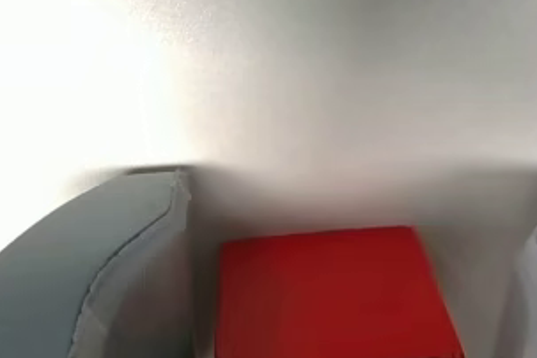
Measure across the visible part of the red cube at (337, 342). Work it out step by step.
Physical span ≈ 4.0 cm
Edge pixels: (216, 351), (456, 334)
Apparent span = √((456 − 216)² + (351 − 334)²) = 241 px
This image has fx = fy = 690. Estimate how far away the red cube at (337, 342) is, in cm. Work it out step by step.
Distance = focal length × physical span / apparent span = 690 × 4.0 / 241 = 11.5 cm
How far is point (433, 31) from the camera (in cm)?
12.0
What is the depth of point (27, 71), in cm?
12.9
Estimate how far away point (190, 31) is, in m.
0.12
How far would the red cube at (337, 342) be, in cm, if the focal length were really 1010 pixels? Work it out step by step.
Distance = focal length × physical span / apparent span = 1010 × 4.0 / 241 = 16.8 cm
